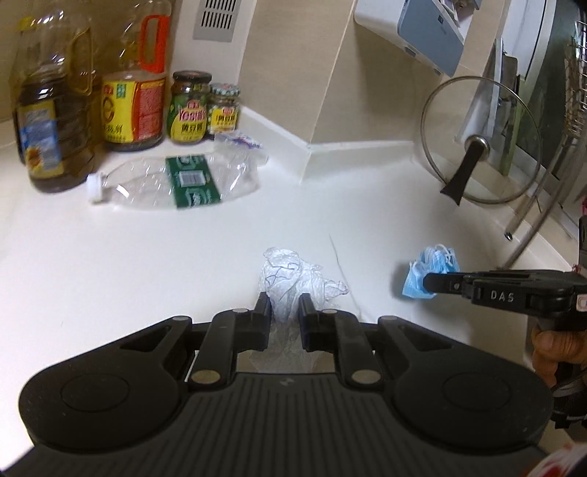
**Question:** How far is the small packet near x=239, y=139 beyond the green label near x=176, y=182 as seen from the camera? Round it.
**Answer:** Relative to the green label near x=176, y=182, the small packet near x=239, y=139 is further back by 11 centimeters.

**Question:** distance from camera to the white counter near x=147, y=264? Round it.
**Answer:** The distance from the camera to the white counter near x=147, y=264 is 23 centimeters.

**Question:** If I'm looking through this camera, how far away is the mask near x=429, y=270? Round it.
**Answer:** Along the camera's viewing axis, the mask near x=429, y=270 is 24 centimeters out.

